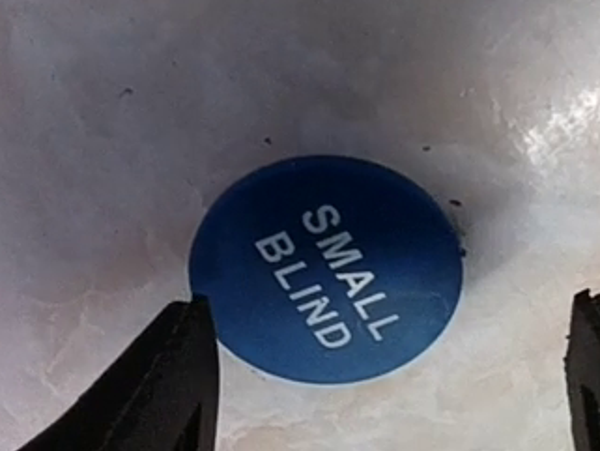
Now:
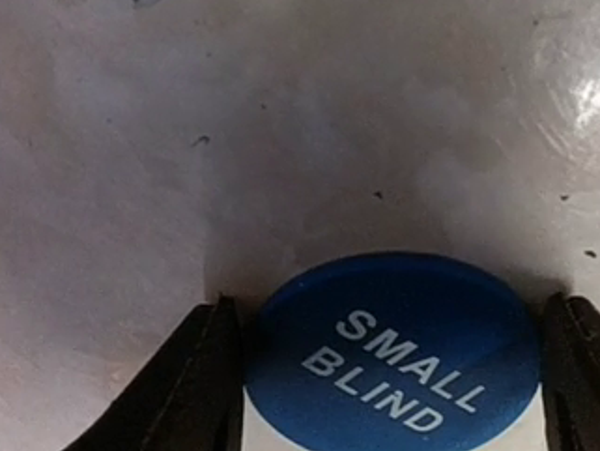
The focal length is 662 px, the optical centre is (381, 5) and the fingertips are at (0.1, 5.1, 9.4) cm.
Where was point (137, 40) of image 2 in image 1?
[76, 8]
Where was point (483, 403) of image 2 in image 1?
[392, 331]
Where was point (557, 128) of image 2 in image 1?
[416, 86]
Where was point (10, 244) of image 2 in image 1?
out of view
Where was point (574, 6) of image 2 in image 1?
out of view
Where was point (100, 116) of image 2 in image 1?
[45, 73]
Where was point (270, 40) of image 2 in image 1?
[178, 8]
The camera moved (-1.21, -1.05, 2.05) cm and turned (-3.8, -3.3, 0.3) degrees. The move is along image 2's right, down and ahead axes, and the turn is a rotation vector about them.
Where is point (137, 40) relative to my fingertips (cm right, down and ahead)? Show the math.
In image 1: (76, 8)
Lens distortion: large, but it has little effect on this depth
With the camera's turn undone = (76, 8) rotated by (3.8, 3.3, -0.3) degrees = (120, -34)
Shift in y = -34 − 40 = -74 px
Pixels from centre = -34 − 5 = -39 px
Depth = (focal length × move down − pixels from centre × move ahead) ÷ shift = (662 × (-1.05) − (-39) × 2.05) ÷ (-74) = (-695.1 − (-79.95)) ÷ (-74) = -615.15 ÷ (-74) = 8.3 cm
Right of the camera = (x − centre x) × depth ÷ focal length = (137 − 381) × 8.3 ÷ 662 = -3.1 cm
Down from the camera = (y − centre y) × depth ÷ focal length = (40 − 5) × 8.3 ÷ 662 = 0.4 cm
Offset = (right, down, depth) − fingertips = (-3.1, 0.4, 8.3) − (0.1, 5.1, 9.4) = (-3.2, -4.7, -1.1) cm
Between the fingers? no
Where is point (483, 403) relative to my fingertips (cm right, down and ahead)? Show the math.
In image 1: (392, 331)
Lens distortion: too large to triangulate
Depth ≈ 9.2 cm
Right of the camera ≈ 1.6 cm
Down from the camera ≈ 6.4 cm
Offset = (right, down, depth) − fingertips = (1.6, 6.4, 9.2) − (0.1, 5.1, 9.4) = (1.5, 1.3, -0.2) cm
Between the fingers? maybe
